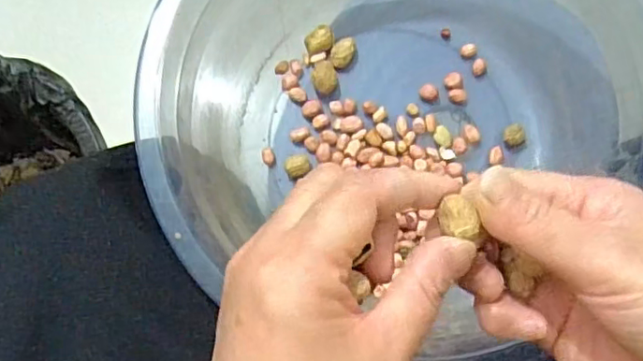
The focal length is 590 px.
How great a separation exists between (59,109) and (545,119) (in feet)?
1.29

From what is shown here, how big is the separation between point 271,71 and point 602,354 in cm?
31.5

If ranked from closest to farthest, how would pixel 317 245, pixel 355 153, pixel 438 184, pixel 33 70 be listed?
pixel 317 245, pixel 438 184, pixel 355 153, pixel 33 70

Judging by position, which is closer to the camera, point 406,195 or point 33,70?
point 406,195

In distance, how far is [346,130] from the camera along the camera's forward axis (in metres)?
0.44

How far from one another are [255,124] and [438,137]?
5.40 inches

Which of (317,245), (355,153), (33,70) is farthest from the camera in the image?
(33,70)

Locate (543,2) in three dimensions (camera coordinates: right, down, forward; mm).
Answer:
(155, -124, 412)

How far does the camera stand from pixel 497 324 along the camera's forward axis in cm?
21.8

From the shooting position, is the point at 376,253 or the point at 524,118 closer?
the point at 376,253

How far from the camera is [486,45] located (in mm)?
448

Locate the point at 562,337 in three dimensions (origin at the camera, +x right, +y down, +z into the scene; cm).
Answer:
(9.1, 5.9, 22.3)

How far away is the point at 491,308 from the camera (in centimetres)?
21.9

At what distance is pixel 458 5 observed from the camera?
448mm

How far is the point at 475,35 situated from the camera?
449 mm

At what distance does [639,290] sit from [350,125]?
0.28m

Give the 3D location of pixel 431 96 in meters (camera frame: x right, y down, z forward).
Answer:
(0.082, -0.063, 0.442)

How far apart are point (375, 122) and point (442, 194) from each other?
24.4 centimetres

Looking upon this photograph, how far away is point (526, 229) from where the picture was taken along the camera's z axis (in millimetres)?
193

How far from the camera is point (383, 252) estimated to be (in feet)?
0.67

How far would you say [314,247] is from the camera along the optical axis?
177 millimetres

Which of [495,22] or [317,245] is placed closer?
[317,245]

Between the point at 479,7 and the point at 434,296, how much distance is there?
31.1 cm
